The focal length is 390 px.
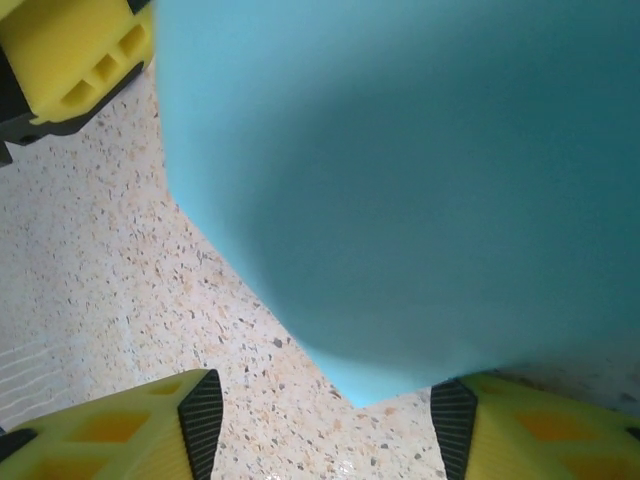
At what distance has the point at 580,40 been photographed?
0.063 metres

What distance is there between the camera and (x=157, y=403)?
0.235 ft

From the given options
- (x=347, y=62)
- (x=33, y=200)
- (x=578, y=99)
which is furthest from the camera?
(x=33, y=200)

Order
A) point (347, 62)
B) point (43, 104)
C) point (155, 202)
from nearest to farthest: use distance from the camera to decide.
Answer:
point (347, 62)
point (43, 104)
point (155, 202)

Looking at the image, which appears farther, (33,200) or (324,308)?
(33,200)

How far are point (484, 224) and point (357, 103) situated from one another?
0.129 feet

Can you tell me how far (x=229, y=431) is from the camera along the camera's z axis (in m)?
0.159

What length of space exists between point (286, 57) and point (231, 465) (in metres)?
0.159

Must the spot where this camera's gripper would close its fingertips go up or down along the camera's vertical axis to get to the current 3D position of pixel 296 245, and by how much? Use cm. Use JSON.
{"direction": "up", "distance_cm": 3.4}

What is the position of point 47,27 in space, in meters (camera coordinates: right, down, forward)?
(-0.074, -0.059, 0.105)

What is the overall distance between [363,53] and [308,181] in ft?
0.110

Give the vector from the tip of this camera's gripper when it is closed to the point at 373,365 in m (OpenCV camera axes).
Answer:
(0.013, -0.002, 0.012)

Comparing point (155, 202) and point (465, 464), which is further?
point (155, 202)

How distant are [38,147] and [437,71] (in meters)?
0.222

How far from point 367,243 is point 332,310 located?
24 mm

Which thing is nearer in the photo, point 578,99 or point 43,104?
point 578,99

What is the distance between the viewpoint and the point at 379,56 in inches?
3.32

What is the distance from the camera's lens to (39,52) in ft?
0.347

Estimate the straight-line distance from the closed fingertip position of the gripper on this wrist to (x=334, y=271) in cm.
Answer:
3.0

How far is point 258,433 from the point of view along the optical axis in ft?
0.481

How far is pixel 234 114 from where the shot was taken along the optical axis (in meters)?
0.114

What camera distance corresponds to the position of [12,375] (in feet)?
1.279

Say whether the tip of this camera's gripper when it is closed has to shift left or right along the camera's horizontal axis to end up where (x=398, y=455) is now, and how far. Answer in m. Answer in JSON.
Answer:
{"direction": "right", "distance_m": 0.020}

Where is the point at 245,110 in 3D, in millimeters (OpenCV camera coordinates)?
(-22, -38, 111)

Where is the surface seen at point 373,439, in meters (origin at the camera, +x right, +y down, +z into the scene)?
(0.015, 0.056, 0.112)

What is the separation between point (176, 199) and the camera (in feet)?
0.468

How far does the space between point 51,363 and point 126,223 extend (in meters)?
0.199
